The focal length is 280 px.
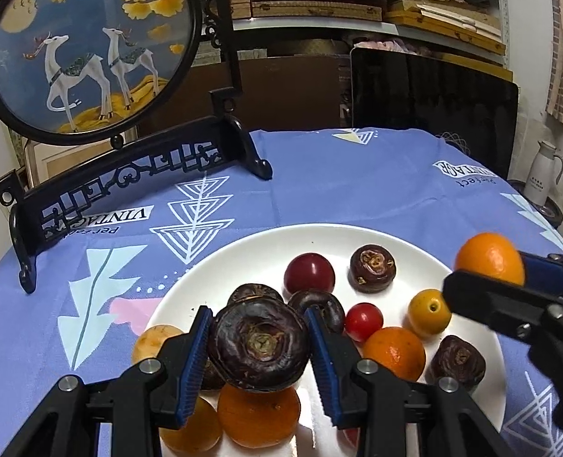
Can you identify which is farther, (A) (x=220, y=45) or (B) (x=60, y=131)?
(A) (x=220, y=45)

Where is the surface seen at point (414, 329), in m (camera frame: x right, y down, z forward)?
(0.102, 0.074, 0.185)

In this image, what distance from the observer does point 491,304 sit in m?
0.076

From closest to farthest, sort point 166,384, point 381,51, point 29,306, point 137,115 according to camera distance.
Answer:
point 166,384, point 29,306, point 137,115, point 381,51

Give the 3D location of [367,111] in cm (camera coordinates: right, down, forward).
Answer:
(34.9, -46.7, 101.4)

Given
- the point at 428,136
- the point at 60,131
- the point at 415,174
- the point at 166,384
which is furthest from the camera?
the point at 428,136

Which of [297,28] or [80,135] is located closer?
[80,135]

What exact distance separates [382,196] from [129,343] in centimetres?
34.0

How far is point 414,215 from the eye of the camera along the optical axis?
0.324 meters

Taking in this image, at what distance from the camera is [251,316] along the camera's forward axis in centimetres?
10.4

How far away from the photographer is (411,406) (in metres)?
0.063

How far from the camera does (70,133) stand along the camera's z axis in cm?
26.6

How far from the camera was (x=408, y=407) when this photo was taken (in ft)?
0.206

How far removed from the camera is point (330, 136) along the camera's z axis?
549 millimetres

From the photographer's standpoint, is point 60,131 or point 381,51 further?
point 381,51

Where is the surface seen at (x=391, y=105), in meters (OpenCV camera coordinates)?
(0.450, -0.500, 0.989)

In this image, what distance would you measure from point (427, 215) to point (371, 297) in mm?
165

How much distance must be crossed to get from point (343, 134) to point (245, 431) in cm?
55.5

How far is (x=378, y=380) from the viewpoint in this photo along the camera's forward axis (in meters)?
0.070

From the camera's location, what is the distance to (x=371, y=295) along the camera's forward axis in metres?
0.225

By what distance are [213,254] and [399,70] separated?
3.556ft

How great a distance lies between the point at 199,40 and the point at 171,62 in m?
0.051

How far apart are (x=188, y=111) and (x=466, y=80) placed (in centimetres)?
121.8
